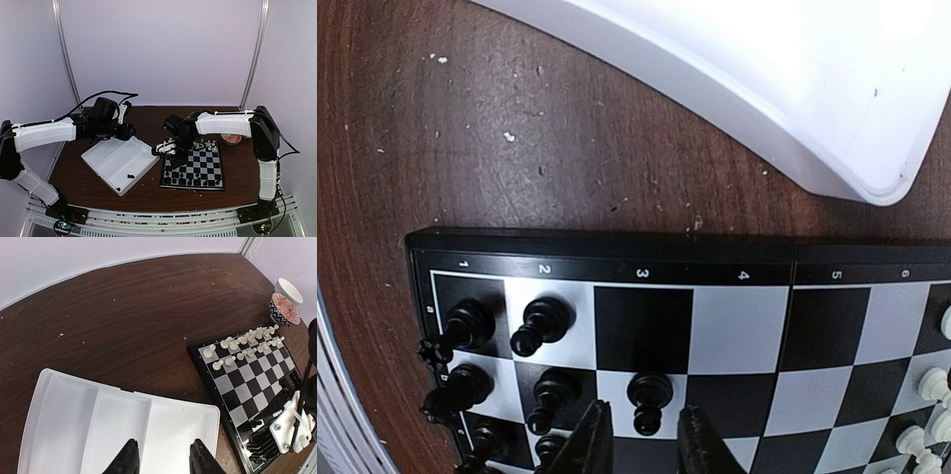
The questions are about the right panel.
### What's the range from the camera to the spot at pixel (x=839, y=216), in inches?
4.3 in

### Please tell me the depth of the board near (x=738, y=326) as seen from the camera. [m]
0.104 m

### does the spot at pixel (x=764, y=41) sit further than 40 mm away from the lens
Yes

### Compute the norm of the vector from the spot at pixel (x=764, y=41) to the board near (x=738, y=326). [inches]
3.9 in

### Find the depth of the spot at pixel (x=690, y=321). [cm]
10.5 cm

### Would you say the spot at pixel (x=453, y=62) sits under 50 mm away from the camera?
No

